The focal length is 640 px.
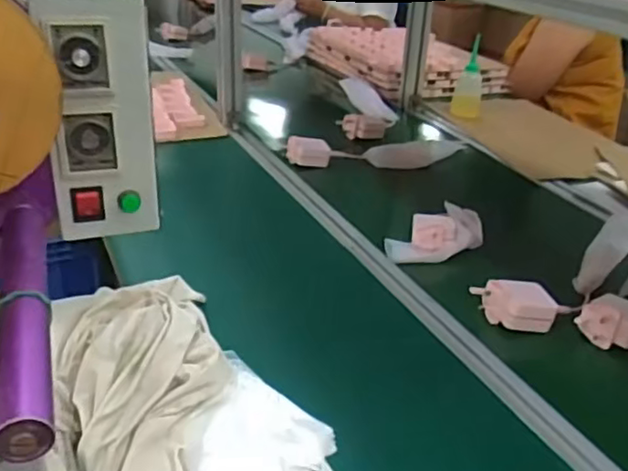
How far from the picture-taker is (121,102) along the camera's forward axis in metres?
0.51

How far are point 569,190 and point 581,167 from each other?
410mm

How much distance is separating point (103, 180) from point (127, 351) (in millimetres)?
151

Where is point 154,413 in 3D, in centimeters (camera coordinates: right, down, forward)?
(-13.5, 15.2, 55.2)

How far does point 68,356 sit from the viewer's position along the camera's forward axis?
59.1 centimetres

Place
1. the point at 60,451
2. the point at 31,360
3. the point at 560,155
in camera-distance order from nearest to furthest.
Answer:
the point at 31,360 → the point at 60,451 → the point at 560,155

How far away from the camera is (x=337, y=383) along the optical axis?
75.2 cm

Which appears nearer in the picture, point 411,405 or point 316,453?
point 316,453

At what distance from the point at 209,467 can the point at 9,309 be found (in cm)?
23.4

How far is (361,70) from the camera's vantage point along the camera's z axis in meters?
1.61

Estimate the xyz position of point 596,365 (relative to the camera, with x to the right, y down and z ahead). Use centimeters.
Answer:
(33.5, 15.4, 75.0)

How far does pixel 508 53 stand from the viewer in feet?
5.96

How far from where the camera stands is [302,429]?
58.0cm

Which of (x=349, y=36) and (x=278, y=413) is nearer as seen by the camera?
(x=278, y=413)

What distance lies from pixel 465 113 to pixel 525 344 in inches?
31.85

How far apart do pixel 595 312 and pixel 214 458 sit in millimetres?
457

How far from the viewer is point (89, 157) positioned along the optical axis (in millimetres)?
525

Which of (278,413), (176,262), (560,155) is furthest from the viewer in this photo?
(560,155)

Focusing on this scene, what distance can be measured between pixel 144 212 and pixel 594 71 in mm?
1508

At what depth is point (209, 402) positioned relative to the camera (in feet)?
1.96

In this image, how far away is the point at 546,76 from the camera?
1678mm

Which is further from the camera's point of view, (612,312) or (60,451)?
(612,312)

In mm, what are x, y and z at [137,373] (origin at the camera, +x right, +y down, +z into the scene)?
(-154, 121, 566)
